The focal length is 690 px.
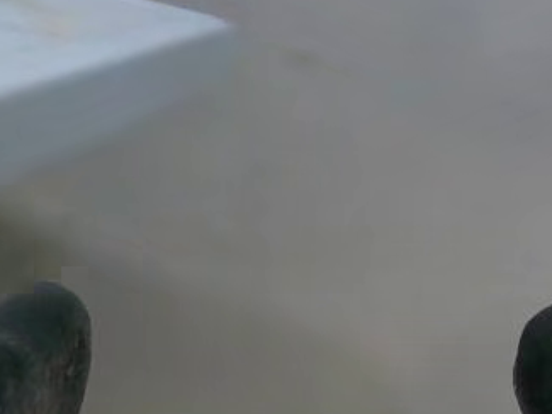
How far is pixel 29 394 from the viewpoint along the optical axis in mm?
71

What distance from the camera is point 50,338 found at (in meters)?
0.081

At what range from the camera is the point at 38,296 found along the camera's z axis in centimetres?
9.5

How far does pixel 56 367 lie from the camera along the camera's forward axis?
0.082 metres

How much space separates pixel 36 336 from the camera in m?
0.079
